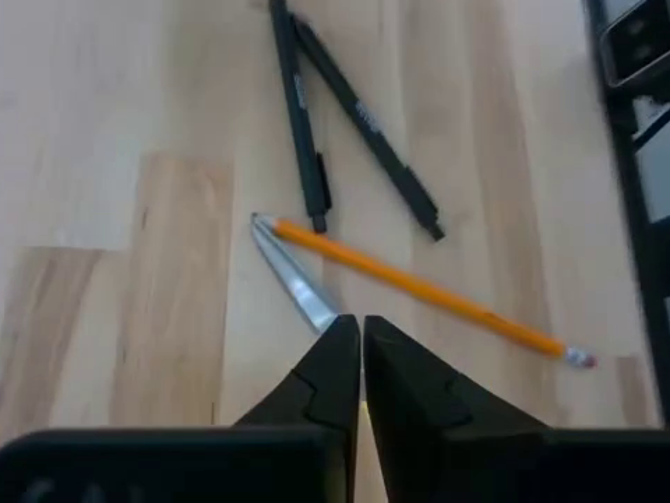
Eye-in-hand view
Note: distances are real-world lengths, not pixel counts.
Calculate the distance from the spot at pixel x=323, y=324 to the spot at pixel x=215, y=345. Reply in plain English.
That's roughly 2.0 inches.

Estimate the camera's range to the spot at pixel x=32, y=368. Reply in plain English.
Around 7.2 inches.

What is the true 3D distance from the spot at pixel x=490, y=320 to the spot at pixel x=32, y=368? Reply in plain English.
Approximately 8.4 inches.

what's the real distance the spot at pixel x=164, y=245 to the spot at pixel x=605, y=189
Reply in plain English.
My estimate is 10.5 inches.

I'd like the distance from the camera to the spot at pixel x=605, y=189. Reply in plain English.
11.5 inches, roughly.

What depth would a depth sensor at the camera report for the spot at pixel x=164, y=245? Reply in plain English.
8.5 inches, roughly.

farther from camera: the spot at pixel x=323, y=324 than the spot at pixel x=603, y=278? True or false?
false

